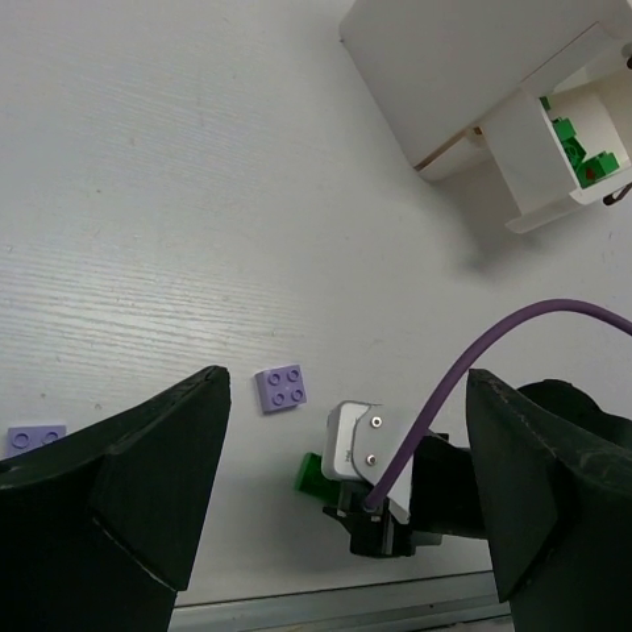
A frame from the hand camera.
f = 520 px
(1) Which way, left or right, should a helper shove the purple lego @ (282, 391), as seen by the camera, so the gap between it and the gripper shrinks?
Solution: Right.
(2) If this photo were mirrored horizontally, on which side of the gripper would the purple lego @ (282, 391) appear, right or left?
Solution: Right.
